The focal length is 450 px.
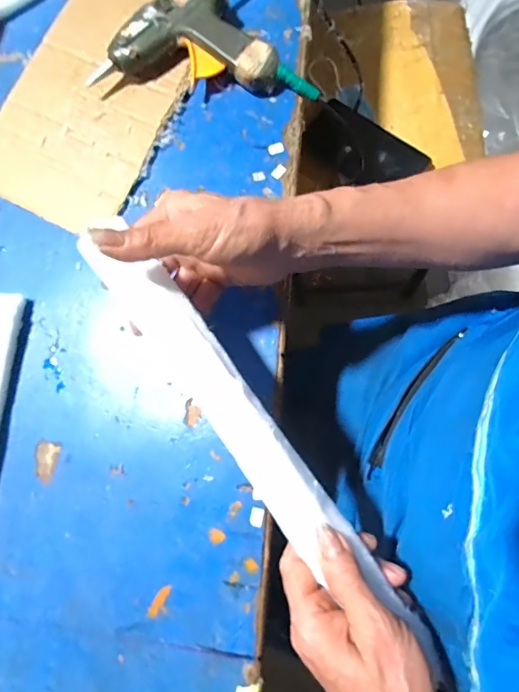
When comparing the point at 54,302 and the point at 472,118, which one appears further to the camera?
the point at 472,118

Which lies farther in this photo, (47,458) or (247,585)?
(47,458)

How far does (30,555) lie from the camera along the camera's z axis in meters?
0.350

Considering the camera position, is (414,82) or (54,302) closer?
(54,302)

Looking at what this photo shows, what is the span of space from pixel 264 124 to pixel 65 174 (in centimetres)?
17.7

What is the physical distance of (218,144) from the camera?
38.8cm

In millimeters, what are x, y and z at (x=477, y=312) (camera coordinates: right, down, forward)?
(194, -30, 382)

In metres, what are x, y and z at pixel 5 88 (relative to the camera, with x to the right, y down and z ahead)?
(-0.232, -0.237, 0.428)

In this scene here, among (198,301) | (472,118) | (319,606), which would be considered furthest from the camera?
(472,118)

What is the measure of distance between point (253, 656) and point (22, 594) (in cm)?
17.7

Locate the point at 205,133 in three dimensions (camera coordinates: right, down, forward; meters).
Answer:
(-0.046, -0.185, 0.392)

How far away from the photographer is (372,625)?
226 millimetres

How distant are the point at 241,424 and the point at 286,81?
11.70 inches

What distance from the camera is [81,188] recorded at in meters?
0.392

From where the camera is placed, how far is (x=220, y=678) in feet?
1.040

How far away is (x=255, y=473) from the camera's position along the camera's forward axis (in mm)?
269

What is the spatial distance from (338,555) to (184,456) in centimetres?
14.4

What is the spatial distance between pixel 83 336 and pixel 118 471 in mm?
112

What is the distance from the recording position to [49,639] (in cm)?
34.0

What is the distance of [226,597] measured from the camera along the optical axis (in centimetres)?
32.4

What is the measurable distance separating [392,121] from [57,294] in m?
0.485

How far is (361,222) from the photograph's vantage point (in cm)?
27.4

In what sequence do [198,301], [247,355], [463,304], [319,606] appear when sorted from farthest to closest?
[463,304] > [247,355] > [198,301] > [319,606]
